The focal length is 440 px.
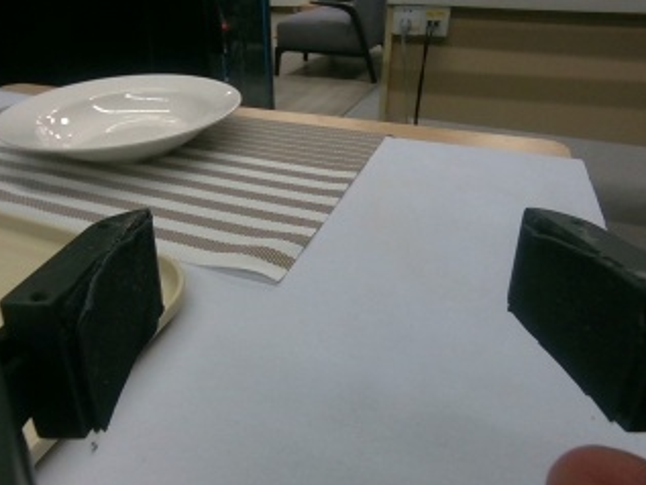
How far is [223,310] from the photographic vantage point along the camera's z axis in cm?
22.5

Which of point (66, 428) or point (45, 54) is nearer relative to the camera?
point (66, 428)

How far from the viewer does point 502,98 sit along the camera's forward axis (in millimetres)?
1448

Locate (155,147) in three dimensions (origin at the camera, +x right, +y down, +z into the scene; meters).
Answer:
(-0.136, -0.077, 0.353)

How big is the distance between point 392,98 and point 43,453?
5.066ft

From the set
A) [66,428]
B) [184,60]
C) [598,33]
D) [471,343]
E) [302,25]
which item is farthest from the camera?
[302,25]

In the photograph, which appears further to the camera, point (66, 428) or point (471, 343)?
point (471, 343)

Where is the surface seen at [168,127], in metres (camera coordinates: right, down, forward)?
(-0.155, -0.115, 0.435)

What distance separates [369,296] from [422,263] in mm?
44

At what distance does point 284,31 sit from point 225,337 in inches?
121.97

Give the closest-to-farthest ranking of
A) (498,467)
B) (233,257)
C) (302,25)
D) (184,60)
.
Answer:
1. (498,467)
2. (233,257)
3. (184,60)
4. (302,25)

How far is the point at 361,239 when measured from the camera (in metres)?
0.281

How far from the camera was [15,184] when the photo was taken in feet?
1.117

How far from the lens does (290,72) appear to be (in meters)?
3.564

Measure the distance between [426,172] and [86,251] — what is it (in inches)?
12.65

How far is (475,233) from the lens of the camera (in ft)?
0.944

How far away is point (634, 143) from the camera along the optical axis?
55.41 inches

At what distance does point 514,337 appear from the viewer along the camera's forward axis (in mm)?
212

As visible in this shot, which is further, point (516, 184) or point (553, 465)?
point (516, 184)

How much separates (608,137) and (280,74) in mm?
2634

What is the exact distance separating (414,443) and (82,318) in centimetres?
13.9

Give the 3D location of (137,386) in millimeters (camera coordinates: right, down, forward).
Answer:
(-79, 62, 186)

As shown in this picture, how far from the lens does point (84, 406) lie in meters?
0.068
